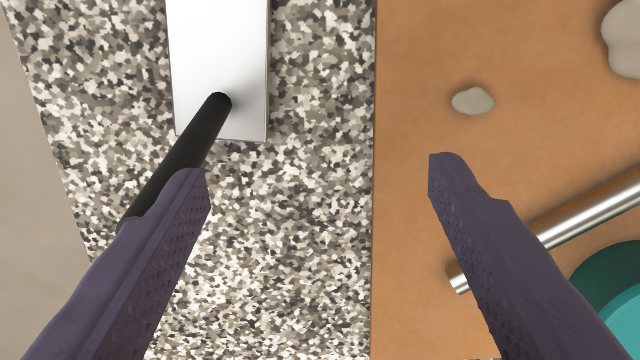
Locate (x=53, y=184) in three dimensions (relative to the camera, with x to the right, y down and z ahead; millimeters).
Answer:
(-710, 12, 1223)

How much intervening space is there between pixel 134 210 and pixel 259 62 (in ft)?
0.47

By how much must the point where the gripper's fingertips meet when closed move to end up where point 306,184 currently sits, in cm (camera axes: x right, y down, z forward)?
(-0.9, 0.3, 16.2)

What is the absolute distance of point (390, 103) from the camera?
0.959 feet

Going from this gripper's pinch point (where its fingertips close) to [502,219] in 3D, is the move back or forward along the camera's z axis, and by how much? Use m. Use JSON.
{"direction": "back", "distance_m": 0.050}

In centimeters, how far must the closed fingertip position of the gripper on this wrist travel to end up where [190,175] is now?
4.5

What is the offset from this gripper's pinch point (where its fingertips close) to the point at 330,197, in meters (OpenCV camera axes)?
(0.009, 0.012, 0.167)

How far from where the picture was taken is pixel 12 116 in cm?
113.2

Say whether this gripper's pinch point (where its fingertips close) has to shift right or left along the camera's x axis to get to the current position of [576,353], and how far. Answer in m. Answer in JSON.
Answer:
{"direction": "right", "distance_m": 0.044}

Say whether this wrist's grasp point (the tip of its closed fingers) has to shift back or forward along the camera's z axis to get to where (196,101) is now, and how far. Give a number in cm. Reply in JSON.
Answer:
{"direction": "forward", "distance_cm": 11.7}

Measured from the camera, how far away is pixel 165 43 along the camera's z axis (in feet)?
0.92

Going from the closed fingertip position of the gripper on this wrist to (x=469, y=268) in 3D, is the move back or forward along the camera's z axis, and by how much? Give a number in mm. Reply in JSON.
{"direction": "back", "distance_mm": 50}

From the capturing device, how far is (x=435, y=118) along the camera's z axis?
298 mm

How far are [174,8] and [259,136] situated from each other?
8.9cm

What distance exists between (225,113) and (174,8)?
0.212ft

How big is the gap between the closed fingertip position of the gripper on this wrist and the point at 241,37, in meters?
0.14

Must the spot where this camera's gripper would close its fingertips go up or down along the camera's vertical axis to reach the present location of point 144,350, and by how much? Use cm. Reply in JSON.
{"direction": "down", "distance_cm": 4.0}

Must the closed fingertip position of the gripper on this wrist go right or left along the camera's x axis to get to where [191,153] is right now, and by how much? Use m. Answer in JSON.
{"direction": "left", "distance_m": 0.057}

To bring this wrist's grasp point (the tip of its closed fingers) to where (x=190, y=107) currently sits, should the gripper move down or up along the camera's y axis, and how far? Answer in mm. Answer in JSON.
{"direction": "up", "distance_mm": 46}

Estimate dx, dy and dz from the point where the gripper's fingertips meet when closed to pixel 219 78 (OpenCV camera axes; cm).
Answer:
(-6.0, -6.2, 11.0)
